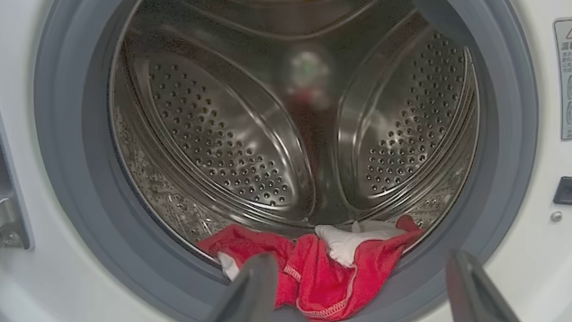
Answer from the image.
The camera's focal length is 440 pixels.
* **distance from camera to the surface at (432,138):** 0.605 metres.
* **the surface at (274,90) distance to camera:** 0.655 metres.
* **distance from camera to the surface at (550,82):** 0.267 metres.
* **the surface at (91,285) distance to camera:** 0.346 metres.
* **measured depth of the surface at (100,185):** 0.327 metres.
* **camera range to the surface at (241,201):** 0.717 metres.
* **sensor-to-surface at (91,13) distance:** 0.276 metres.
